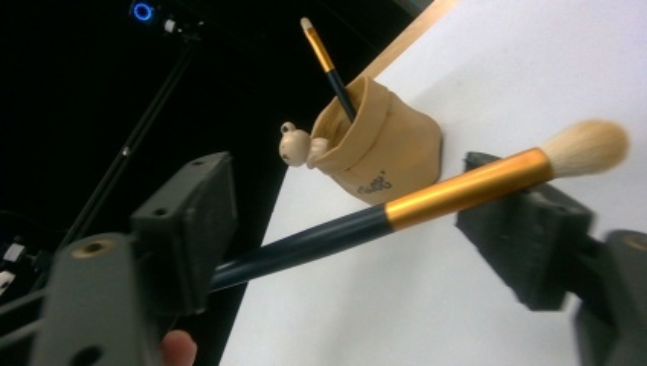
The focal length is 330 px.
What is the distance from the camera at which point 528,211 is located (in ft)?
0.23

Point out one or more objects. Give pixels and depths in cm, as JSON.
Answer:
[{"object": "tan cup", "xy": [382, 153], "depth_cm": 22.0}, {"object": "makeup brush", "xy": [458, 189], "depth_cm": 7.1}]

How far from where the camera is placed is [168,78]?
1.20m

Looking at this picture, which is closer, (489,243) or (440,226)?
(489,243)

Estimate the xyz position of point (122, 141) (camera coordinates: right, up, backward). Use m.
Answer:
(-0.658, 0.137, -1.083)

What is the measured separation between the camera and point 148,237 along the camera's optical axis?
7.1 cm

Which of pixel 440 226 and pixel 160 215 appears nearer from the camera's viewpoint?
pixel 160 215

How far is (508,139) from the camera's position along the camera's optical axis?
0.644 feet

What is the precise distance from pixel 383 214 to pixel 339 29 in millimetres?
1423

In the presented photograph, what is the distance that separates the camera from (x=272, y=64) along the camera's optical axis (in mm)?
1378

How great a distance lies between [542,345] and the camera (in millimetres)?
134

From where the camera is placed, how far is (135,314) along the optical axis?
0.05 metres

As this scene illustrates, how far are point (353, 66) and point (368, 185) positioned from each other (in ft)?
4.20

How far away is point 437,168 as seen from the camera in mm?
234

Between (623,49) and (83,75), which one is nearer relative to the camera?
(623,49)

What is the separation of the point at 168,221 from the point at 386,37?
1509 mm

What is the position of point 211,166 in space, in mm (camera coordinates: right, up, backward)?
(-31, 4, -92)

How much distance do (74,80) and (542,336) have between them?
1.32 metres
